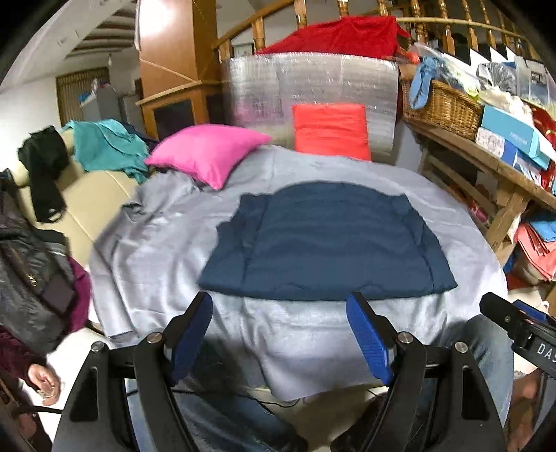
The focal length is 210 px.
Tell me whether pixel column 362, row 330 is closer to the camera than pixel column 291, row 386. Answer yes or no.
yes
Would you say pixel column 316, row 106 sits under 2 m away from the camera? Answer yes or no.
yes
How far off is pixel column 249, row 233 from whoever took this picture?
approximately 0.416 m
How far does pixel column 262, row 87 lie from the point of view of this shot?
approximately 0.992 m
